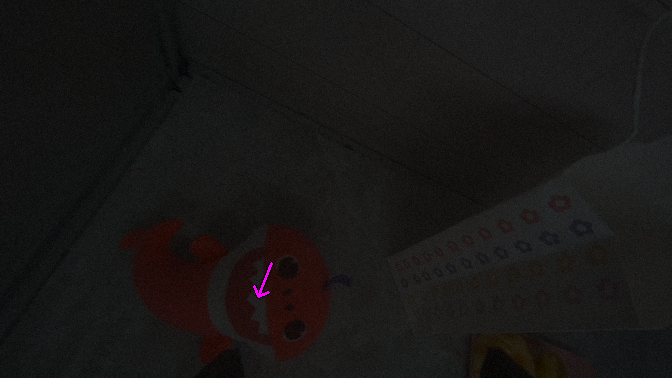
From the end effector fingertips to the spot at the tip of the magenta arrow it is 7.8in.
